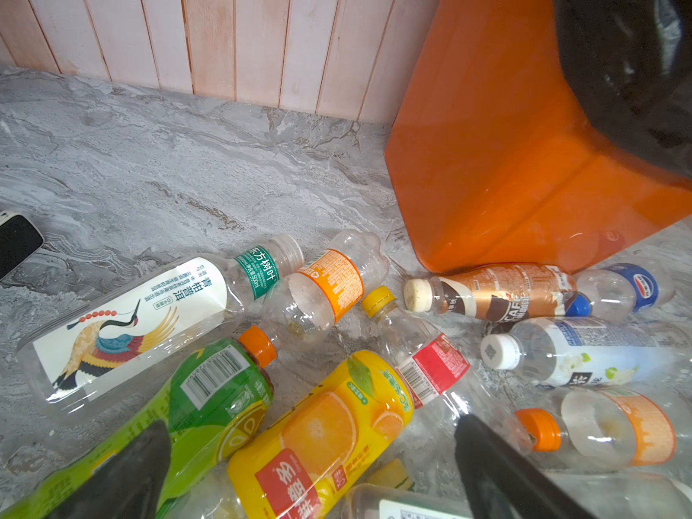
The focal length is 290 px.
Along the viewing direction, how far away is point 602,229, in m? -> 0.318 m
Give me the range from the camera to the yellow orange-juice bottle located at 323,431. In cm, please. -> 18.2 cm
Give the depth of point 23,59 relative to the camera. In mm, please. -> 371 mm
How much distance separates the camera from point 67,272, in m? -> 0.237 m
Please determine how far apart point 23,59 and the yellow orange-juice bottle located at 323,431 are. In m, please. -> 0.610 m
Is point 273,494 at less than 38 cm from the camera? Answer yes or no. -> yes
